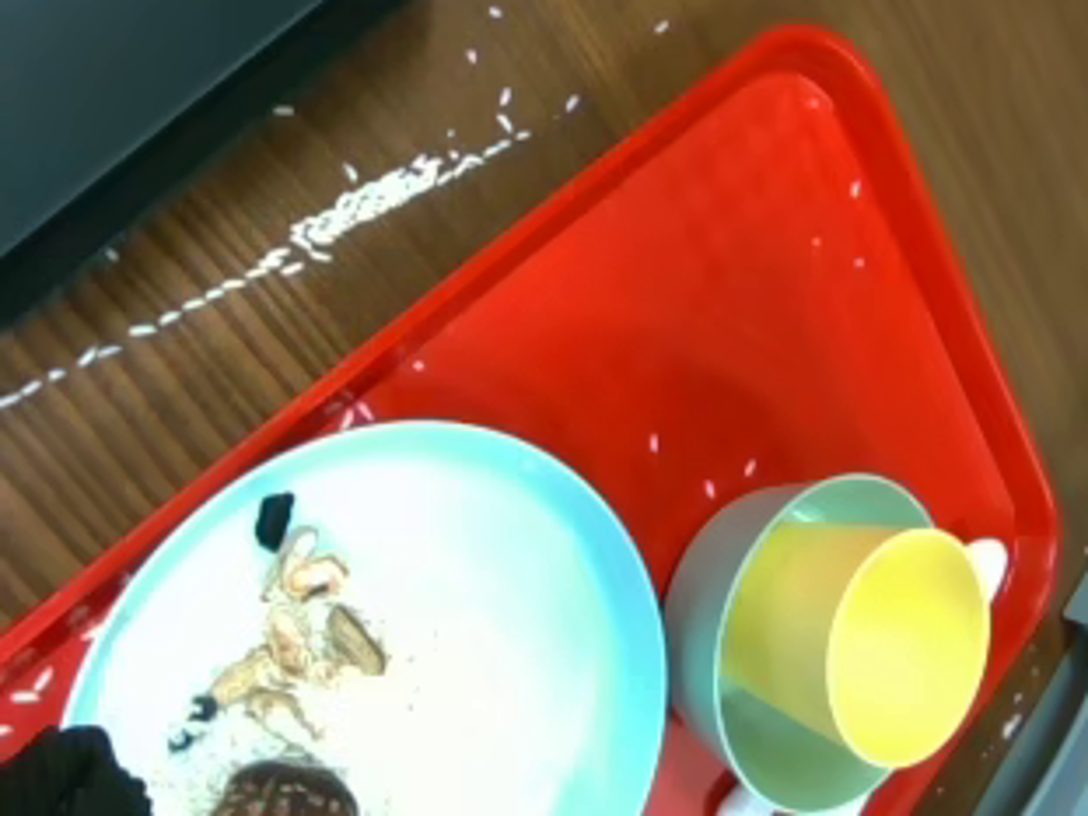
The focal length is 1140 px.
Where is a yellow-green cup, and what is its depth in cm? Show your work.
Location: (820, 649)
Edges: (825, 737), (893, 531)
Size in pixels = √((893 − 825)² + (737 − 531)²) = 217 px
True size ≈ 6.5 cm
Distance = focal length × true size / size in pixels = 1140 × 6.5 / 217 = 34.1 cm
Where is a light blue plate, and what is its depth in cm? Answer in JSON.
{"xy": [463, 523], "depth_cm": 34.2}
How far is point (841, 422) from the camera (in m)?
0.455
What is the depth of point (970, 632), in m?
0.378
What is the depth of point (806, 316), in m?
0.439
